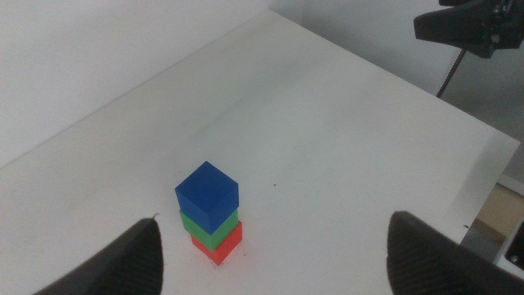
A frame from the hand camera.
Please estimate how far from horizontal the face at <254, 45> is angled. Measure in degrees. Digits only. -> 0
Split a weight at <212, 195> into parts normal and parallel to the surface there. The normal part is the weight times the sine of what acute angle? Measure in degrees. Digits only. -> 84
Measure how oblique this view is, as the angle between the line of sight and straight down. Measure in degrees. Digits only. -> 38
